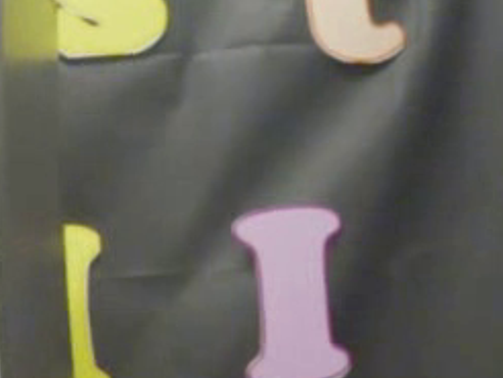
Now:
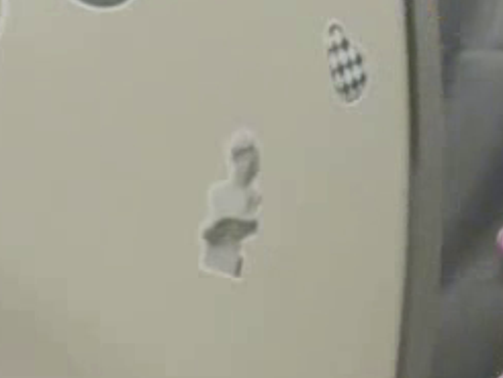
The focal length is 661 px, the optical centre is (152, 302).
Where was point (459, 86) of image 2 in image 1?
[194, 88]
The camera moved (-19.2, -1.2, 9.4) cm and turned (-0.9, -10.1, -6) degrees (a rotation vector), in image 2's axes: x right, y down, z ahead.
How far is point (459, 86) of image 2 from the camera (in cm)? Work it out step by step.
Match in image 1: (194, 88)
Lens distortion: too large to triangulate
Depth ≈ 85.6 cm
